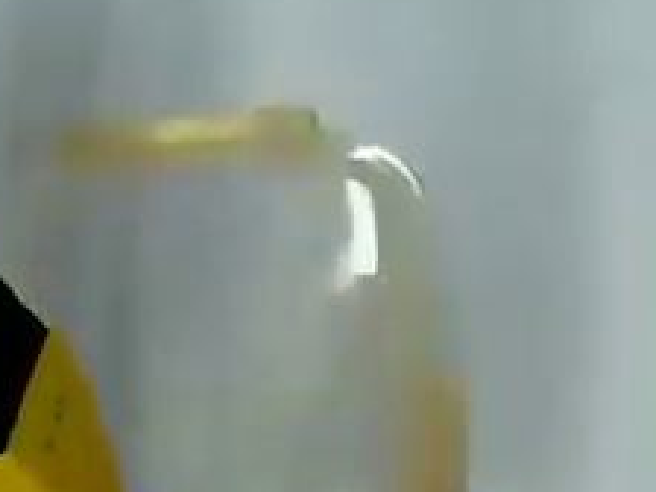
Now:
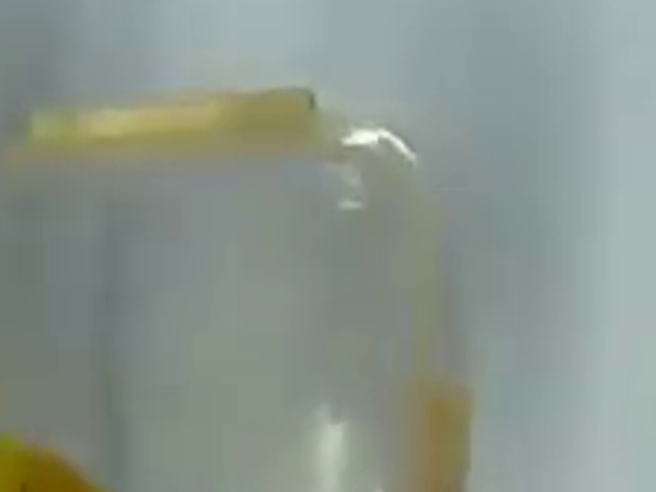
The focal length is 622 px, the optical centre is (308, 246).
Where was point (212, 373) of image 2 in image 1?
[222, 375]
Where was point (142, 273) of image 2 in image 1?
[159, 279]
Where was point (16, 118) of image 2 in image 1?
[48, 134]
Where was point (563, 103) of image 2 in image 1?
[554, 124]
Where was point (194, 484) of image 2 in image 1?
[200, 483]
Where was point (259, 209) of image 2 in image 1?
[272, 220]
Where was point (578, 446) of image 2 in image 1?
[576, 451]
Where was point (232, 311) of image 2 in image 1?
[244, 316]
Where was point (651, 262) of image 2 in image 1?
[642, 270]
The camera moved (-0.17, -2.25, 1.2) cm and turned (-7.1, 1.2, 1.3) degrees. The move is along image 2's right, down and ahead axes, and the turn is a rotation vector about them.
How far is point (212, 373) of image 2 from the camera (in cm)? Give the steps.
In image 1: (222, 375)
Lens distortion: small
Corrected for the turn = (222, 375) rotated by (7.1, -1.2, -1.3) degrees = (212, 299)
Parallax in y = 299 - 373 = -74 px
Pixels from centre = 299 - 246 = 53 px
Depth = (focal length × move down - pixels from centre × move ahead) / parallax = (622 × (-2.25) - 53 × 1.2) / (-74) = (-1399.5 - 63.6) / (-74) = -1463.1 / (-74) = 19.8 cm
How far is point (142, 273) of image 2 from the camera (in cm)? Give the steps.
In image 1: (159, 279)
Lens distortion: small
Corrected for the turn = (159, 279) rotated by (7.1, -1.2, -1.3) degrees = (145, 205)
Parallax in y = 205 - 273 = -68 px
Pixels from centre = 205 - 246 = -41 px
Depth = (focal length × move down - pixels from centre × move ahead) / parallax = (622 × (-2.25) - (-41) × 1.2) / (-68) = (-1399.5 - (-49.2)) / (-68) = -1350.3 / (-68) = 19.9 cm
